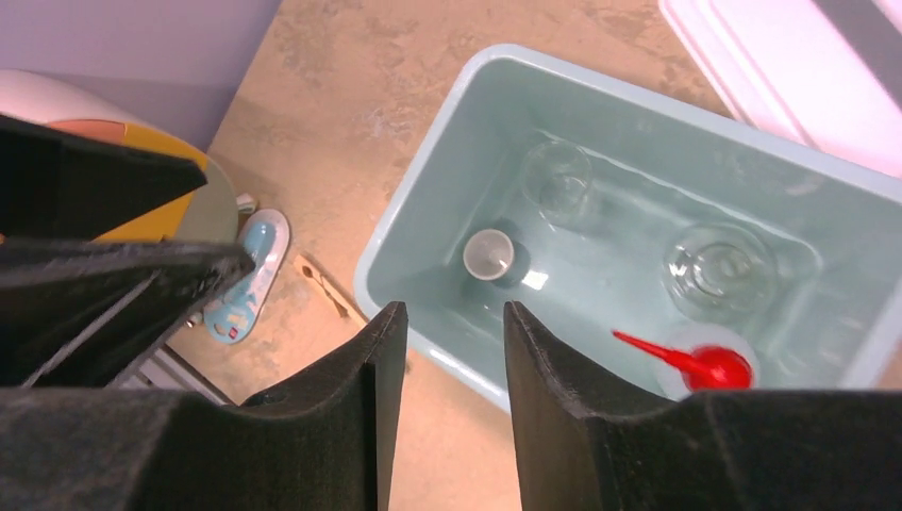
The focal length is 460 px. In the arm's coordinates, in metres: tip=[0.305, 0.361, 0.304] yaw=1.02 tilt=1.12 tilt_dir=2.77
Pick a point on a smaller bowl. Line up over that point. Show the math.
Smaller bowl: pixel (489, 245)
Going straight down, the gripper lands at: (569, 338)
Gap right in the image ≈ -0.061 m
Gap up in the image ≈ 0.082 m
Image right, in the arm's axes = (cos(yaw), sin(yaw)) = (cos(1.02), sin(1.02)) = (0.523, 0.852)
Image up, in the arm's axes = (-sin(yaw), cos(yaw)) = (-0.852, 0.523)
Move = gap right * image right + gap up * image up = -0.061 * (0.523, 0.852) + 0.082 * (-0.852, 0.523) = (-0.102, -0.009) m
New position = tip + move = (0.305, 0.361) + (-0.102, -0.009) = (0.203, 0.352) m
Length of the move = sqrt((-0.102)^2 + (-0.009)^2) = 0.102 m
Lined up already (within 0.02 m)? 0.102 >= 0.02, so no
